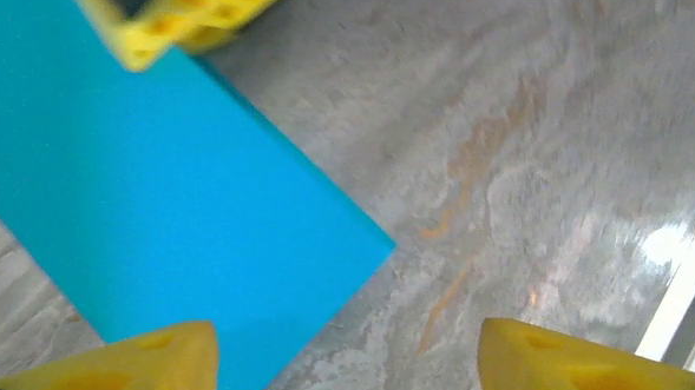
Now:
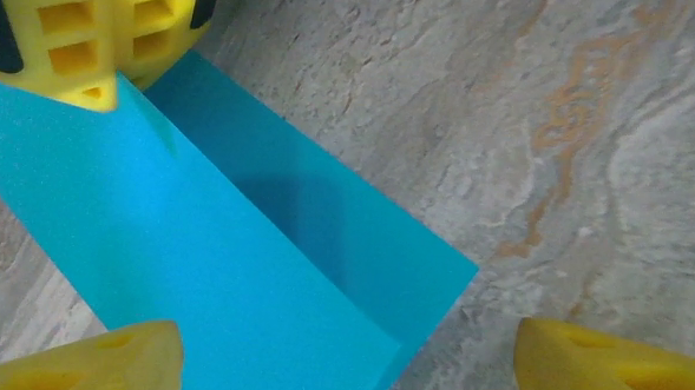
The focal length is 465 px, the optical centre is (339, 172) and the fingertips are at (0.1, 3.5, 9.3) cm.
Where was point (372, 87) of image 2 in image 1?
[350, 115]
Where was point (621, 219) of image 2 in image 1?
[490, 221]
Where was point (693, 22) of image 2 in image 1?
[532, 123]
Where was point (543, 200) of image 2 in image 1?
[450, 205]
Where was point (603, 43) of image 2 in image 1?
[490, 122]
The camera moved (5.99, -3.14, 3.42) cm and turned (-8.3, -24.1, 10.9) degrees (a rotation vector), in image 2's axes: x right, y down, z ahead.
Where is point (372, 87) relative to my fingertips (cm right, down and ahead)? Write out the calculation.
In image 1: (350, 115)
Lens distortion: small
With the camera's turn undone = (350, 115) rotated by (8.3, 24.1, -10.9) degrees = (543, 13)
Parallax in x = 543 - 372 = 171 px
Pixels from centre = 543 - 339 = 204 px
Depth = (focal length * move right - pixels from centre * move ahead) / parallax = (465 * 5.99 - 204 * 3.42) / 171 = (2785.35 - 697.68) / 171 = 2087.67 / 171 = 12.2 cm
Right of the camera = (x - centre x) * depth / focal length = (372 - 339) * 12.2 / 465 = 0.9 cm
Down from the camera = (y - centre y) * depth / focal length = (87 - 172) * 12.2 / 465 = -2.2 cm
Offset = (right, down, depth) - fingertips = (0.9, -2.2, 12.2) - (0.1, 3.5, 9.3) = (0.8, -5.7, 2.9) cm
Between the fingers? no
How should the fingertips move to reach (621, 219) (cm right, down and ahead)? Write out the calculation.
In image 1: (490, 221)
Lens distortion: small
With the camera's turn undone = (490, 221) rotated by (8.3, 24.1, -10.9) degrees = (760, 97)
Parallax in x = 760 - 621 = 139 px
Pixels from centre = 760 - 339 = 421 px
Depth = (focal length * move right - pixels from centre * move ahead) / parallax = (465 * 5.99 - 421 * 3.42) / 139 = (2785.35 - 1439.82) / 139 = 1345.53 / 139 = 9.7 cm
Right of the camera = (x - centre x) * depth / focal length = (621 - 339) * 9.7 / 465 = 5.9 cm
Down from the camera = (y - centre y) * depth / focal length = (219 - 172) * 9.7 / 465 = 1.0 cm
Offset = (right, down, depth) - fingertips = (5.9, 1.0, 9.7) - (0.1, 3.5, 9.3) = (5.8, -2.5, 0.4) cm
Between the fingers? no
